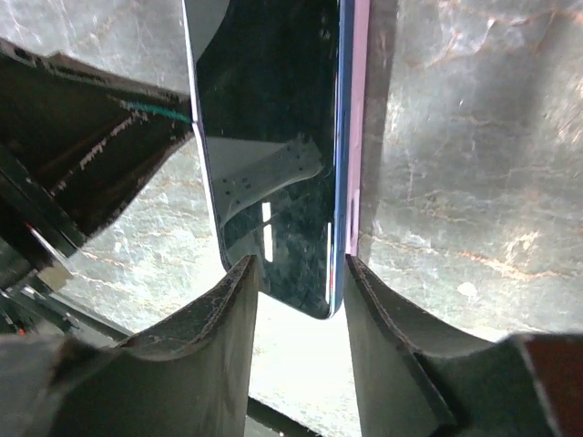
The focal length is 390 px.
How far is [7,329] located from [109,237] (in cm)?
21.1

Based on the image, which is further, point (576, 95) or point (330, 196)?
point (330, 196)

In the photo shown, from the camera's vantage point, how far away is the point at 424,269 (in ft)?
0.55

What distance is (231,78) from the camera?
0.15 metres

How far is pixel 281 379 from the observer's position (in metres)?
0.25

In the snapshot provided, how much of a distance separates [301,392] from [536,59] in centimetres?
21.8

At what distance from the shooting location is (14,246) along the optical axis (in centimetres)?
11.6

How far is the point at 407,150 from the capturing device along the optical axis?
0.15 metres

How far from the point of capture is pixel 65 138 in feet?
0.45

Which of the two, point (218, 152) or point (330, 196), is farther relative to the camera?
point (218, 152)

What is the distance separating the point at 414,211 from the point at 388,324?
87mm

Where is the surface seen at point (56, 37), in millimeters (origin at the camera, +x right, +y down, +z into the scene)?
(-128, -99, 217)

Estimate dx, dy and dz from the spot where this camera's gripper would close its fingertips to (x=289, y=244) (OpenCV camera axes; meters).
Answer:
(-0.004, -0.007, 0.023)

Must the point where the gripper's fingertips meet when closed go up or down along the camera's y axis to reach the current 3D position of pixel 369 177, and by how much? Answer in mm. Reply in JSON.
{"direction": "up", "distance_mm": 35}

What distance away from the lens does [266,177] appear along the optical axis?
0.541ft

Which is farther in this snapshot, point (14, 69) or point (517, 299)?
point (517, 299)

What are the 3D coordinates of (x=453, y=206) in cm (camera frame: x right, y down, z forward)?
(6.3, -0.5, 15.1)

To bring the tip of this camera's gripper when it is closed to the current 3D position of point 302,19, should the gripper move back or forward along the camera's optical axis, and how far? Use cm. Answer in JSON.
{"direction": "back", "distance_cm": 1.8}

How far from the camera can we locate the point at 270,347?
0.24 m

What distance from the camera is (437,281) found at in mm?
168

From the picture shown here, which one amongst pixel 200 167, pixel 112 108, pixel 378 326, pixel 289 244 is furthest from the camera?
pixel 200 167

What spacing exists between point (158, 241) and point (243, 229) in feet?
0.30

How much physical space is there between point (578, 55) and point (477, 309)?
0.334 ft

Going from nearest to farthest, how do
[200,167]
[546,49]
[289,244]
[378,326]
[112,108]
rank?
[378,326] < [546,49] < [112,108] < [289,244] < [200,167]

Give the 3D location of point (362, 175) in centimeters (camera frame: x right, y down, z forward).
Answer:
(3.0, -1.8, 16.4)

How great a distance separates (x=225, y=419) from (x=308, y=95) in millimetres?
105

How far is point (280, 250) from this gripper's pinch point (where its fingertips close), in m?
0.03
